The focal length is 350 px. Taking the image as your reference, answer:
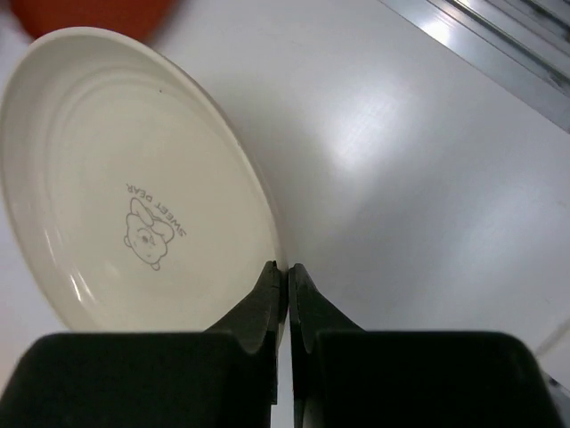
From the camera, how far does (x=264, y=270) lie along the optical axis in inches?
5.15

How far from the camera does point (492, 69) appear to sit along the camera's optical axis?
0.723 ft

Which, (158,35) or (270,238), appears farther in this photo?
(158,35)

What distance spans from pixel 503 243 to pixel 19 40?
41.3 centimetres

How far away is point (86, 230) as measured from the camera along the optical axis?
0.197m

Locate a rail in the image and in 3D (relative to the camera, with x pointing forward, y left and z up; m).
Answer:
(499, 45), at (0.216, -0.129, 0.107)

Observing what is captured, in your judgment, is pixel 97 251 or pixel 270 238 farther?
pixel 97 251

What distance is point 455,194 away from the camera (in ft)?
0.768

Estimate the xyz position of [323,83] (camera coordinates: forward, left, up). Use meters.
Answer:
(0.247, -0.023, 0.095)

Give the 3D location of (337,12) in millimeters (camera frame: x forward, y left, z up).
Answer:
(239, -31, 141)

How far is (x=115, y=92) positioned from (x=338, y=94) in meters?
0.146

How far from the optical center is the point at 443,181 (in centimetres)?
23.5

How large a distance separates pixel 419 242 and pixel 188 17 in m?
0.238

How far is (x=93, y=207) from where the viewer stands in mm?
189

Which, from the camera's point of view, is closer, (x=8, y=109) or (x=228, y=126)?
(x=228, y=126)

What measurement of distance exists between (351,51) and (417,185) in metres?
0.102

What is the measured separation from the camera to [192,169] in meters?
0.155

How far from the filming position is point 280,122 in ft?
0.847
